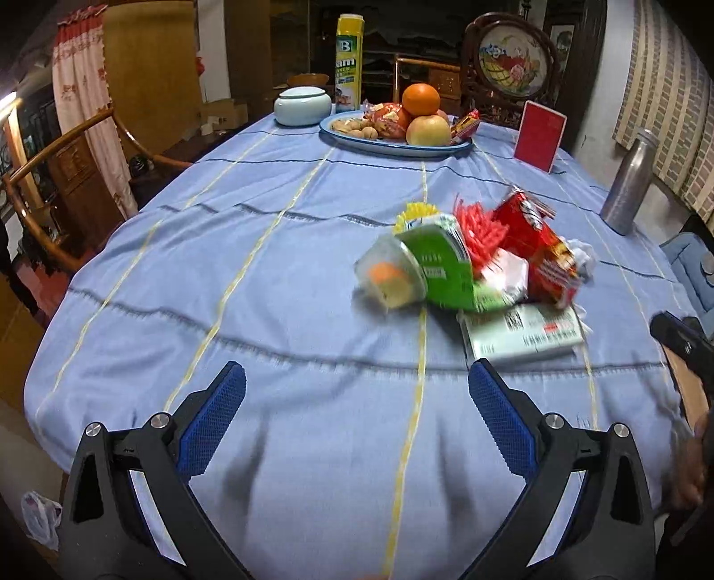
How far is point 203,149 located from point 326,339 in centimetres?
193.5

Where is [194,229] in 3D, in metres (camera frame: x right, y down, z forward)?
(-0.184, -0.063, 0.264)

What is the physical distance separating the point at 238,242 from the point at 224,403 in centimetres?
20.2

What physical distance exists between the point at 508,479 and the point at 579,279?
149mm

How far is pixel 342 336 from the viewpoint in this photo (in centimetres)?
18.9

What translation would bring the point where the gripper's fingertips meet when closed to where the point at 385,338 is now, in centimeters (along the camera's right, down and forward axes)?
(1.9, 0.2, 5.8)

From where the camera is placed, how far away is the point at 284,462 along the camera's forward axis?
0.13 metres

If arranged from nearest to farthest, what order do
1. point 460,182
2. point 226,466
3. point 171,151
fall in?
point 226,466 < point 460,182 < point 171,151

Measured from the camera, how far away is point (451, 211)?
0.30m

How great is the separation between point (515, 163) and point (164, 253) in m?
0.62

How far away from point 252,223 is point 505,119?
0.63m

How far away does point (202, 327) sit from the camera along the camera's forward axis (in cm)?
18.6

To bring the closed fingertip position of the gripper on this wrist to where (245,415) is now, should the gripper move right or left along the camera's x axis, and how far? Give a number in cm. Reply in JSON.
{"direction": "left", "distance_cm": 6.9}

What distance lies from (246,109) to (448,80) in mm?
1609

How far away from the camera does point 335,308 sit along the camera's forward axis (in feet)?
0.67

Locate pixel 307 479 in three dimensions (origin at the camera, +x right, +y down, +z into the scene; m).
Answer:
(-0.028, 0.106, 0.121)

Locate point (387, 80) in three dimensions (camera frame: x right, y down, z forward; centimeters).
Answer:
(37.9, -271.5, 287.5)

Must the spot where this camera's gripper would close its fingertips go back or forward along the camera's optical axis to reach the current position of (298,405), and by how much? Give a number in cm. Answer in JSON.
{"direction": "forward", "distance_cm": 2.3}

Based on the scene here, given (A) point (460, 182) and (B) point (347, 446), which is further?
(A) point (460, 182)

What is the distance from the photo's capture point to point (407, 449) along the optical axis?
0.450ft

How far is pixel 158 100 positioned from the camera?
4.125 ft

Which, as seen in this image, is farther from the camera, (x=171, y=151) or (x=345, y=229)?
(x=171, y=151)

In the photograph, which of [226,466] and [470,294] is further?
[470,294]

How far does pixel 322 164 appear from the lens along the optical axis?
387mm

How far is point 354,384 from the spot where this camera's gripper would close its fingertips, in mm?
44

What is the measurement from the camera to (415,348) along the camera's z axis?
7.26 inches

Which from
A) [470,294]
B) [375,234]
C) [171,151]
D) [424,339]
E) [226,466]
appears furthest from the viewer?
[171,151]
